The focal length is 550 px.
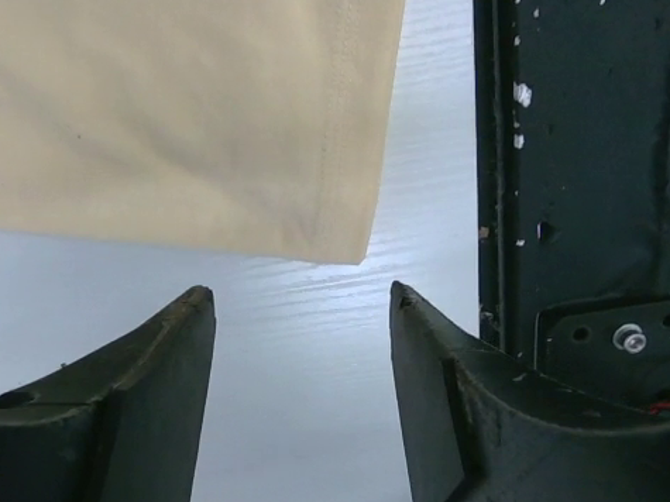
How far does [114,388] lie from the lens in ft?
0.257

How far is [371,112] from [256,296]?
0.090 meters

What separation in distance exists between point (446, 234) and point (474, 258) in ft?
0.057

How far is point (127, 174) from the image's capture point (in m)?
0.207

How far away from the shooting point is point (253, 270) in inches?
9.02

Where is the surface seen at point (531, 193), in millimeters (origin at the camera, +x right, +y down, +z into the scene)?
(80, -24, 230)

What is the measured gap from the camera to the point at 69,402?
7.1cm

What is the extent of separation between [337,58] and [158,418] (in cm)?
15.0

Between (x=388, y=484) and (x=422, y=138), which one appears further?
(x=388, y=484)

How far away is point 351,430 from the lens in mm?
267

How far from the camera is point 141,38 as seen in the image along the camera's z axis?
0.623 feet

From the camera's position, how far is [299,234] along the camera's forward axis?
22.6 cm

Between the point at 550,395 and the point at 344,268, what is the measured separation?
158mm

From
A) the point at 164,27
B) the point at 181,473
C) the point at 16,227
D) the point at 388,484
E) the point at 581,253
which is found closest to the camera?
the point at 181,473

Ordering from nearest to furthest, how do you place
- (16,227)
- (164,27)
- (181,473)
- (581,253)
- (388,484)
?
(181,473)
(164,27)
(16,227)
(581,253)
(388,484)

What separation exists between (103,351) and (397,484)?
224 millimetres

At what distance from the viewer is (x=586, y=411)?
0.070 metres

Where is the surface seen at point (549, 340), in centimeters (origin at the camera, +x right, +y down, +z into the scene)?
(9.7, 4.1, 25.9)

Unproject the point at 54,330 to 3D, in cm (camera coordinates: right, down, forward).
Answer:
(-12.0, 3.4, 22.9)

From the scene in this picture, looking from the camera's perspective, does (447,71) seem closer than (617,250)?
Yes

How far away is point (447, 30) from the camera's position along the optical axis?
204 mm

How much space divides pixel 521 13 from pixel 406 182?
0.245 feet
